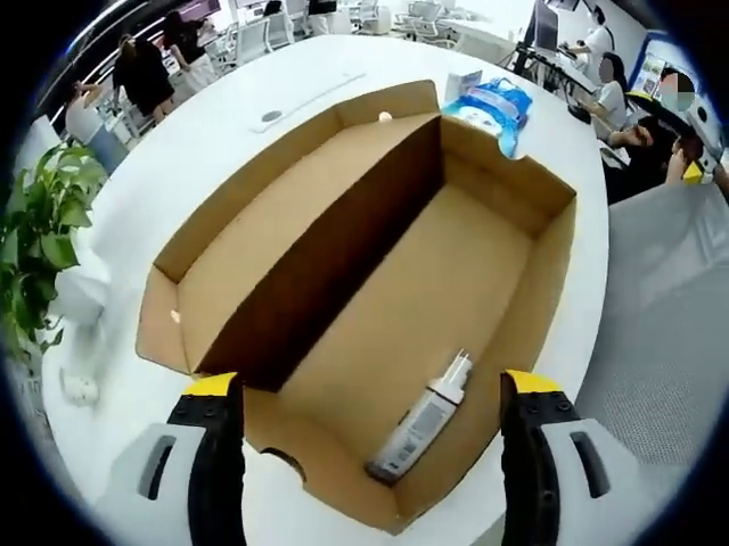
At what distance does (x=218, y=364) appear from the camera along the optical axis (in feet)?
0.394

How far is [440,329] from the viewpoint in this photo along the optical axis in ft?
0.658

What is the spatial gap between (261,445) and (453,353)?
6.49 inches

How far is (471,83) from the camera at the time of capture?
0.319 m

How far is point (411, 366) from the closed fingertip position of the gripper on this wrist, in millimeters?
80

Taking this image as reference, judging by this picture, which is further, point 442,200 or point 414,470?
point 442,200

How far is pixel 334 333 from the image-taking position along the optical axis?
0.201 m

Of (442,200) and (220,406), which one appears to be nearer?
(220,406)

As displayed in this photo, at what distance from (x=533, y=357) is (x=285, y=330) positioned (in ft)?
0.556

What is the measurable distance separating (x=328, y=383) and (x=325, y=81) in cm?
56.0

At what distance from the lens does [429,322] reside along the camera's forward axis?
0.667 ft

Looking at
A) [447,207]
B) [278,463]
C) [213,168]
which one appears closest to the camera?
[278,463]

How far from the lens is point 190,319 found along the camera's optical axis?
138mm

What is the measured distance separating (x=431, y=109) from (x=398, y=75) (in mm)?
350

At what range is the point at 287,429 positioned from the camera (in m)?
0.131

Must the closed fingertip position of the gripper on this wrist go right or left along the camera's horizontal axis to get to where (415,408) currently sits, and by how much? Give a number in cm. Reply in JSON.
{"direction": "right", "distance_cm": 3.3}

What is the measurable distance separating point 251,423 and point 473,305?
0.201 m

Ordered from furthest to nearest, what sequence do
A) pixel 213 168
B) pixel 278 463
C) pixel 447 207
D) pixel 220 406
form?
1. pixel 213 168
2. pixel 447 207
3. pixel 278 463
4. pixel 220 406

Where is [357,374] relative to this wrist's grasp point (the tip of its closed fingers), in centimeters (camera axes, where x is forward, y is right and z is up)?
(6.3, -1.1, -3.7)

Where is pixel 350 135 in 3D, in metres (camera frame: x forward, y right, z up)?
(0.244, -0.026, 0.153)

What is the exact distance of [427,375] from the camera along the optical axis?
0.186 m

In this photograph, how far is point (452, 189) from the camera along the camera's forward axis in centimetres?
25.8

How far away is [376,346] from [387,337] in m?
0.012

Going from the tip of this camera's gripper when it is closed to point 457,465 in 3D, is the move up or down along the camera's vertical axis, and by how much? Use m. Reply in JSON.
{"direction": "down", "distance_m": 0.057}

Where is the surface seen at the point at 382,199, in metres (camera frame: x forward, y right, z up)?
(0.194, 0.007, 0.059)

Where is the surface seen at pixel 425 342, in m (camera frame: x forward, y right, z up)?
(0.196, 0.045, -0.062)

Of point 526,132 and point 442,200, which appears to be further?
point 526,132
